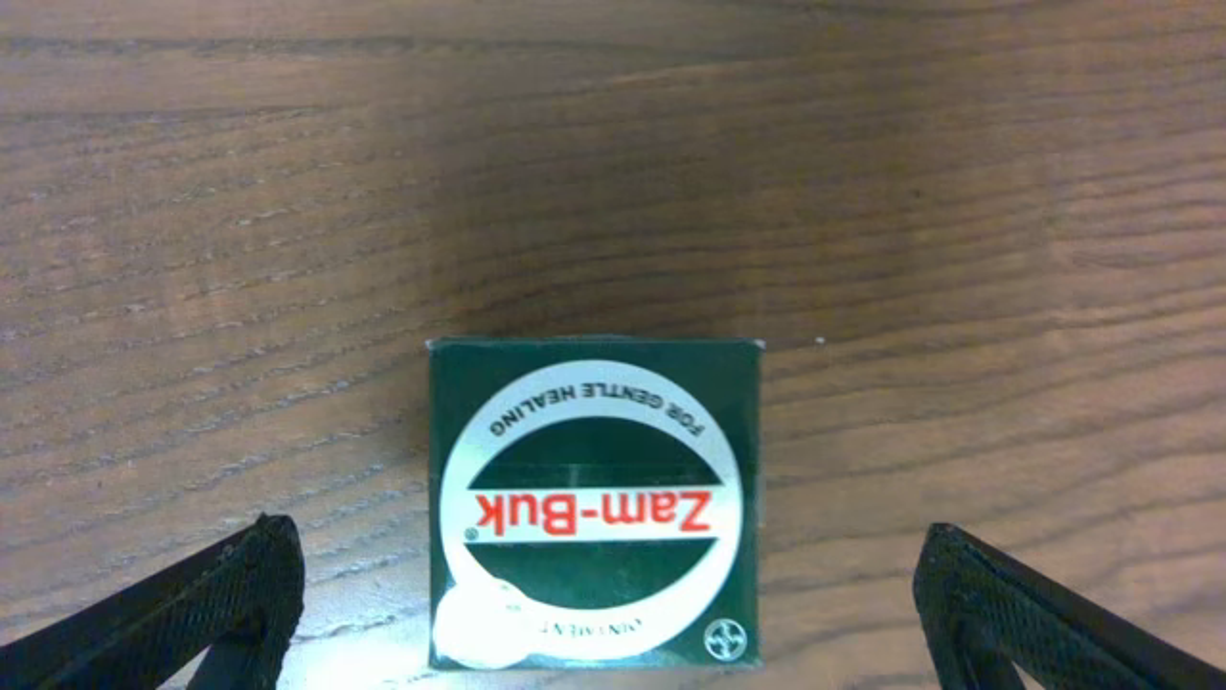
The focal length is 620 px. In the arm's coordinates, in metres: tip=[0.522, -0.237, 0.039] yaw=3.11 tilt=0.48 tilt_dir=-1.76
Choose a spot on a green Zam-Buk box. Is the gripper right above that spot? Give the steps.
Green Zam-Buk box: pixel (594, 430)
Spot straight below the gripper: (598, 538)
Error right in the image: about -0.001 m
Error up in the image: about 0.019 m
Image right, in the arm's axes = (cos(yaw), sin(yaw)) = (cos(3.11), sin(3.11)) = (-1.000, 0.032)
Image up, in the arm's axes = (-sin(yaw), cos(yaw)) = (-0.032, -1.000)
Move = error right * image right + error up * image up = -0.001 * (-1.000, 0.032) + 0.019 * (-0.032, -1.000) = (0.000, -0.019) m
Target = tip + move = (0.522, -0.237) + (0.000, -0.019) = (0.522, -0.256) m
Distance to move = sqrt(0.000^2 + (-0.019)^2) = 0.019 m
Lined up (within 0.02 m)? 0.019 < 0.02, so yes
